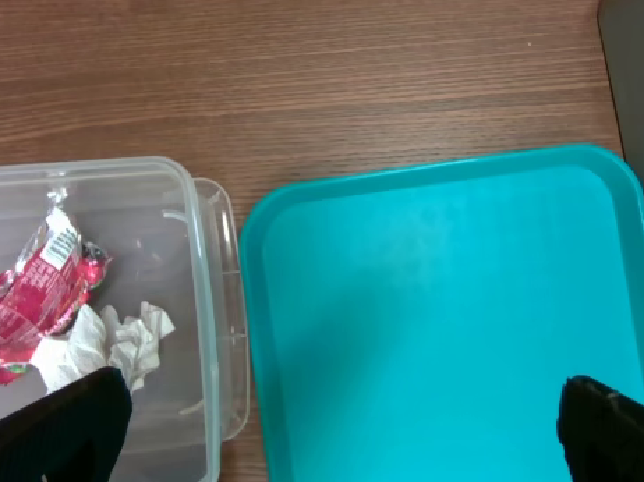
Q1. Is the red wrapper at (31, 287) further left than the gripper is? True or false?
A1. true

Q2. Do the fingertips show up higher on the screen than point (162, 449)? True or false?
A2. True.

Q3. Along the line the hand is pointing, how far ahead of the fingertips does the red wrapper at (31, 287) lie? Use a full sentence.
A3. The forward distance from the fingertips along the gripper's axis to the red wrapper at (31, 287) is 18 cm.

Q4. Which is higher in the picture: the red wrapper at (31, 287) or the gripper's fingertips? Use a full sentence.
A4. In the picture, the red wrapper at (31, 287) appears higher than the gripper's fingertips.

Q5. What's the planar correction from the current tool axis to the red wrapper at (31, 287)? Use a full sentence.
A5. The gripper should go 21 cm to the left and 9 cm down.

